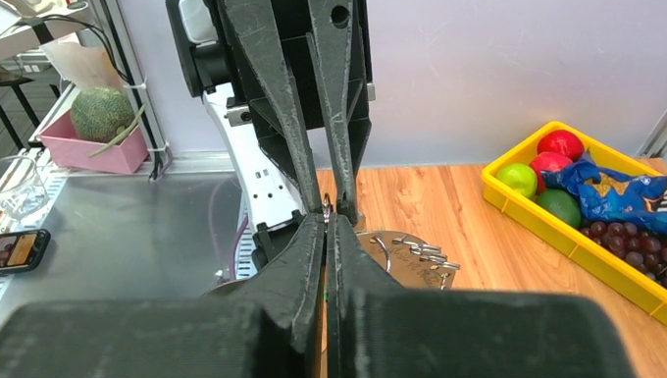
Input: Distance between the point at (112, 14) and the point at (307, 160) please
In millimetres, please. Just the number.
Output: 605
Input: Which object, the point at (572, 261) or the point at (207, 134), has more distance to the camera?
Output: point at (207, 134)
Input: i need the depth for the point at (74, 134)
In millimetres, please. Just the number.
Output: 807
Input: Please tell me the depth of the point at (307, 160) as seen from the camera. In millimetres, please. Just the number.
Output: 156
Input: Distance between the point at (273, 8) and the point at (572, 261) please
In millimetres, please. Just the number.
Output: 674
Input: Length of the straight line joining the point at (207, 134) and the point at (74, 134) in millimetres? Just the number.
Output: 266
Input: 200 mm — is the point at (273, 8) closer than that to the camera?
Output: Yes
